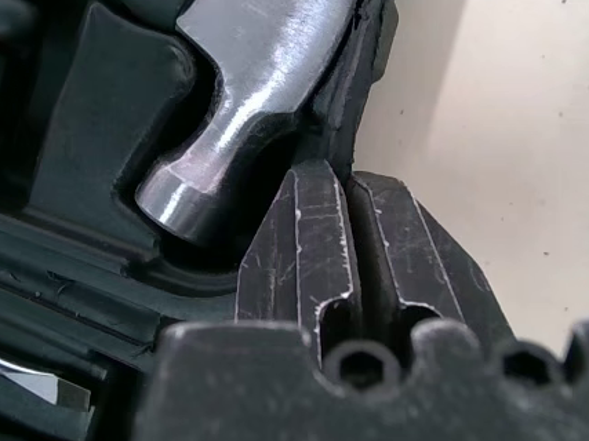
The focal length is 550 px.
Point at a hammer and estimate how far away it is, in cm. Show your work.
Position in the image: (266, 32)
Edges: (193, 0), (325, 70)
Size in pixels = √((325 - 193)² + (70 - 0)²) = 149 px
Real size ≈ 3.3 cm
Depth = focal length · real size / size in pixels = 550 · 3.3 / 149 = 12.2 cm
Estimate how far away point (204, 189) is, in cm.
11.3
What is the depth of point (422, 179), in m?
0.128
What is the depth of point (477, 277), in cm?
6.9
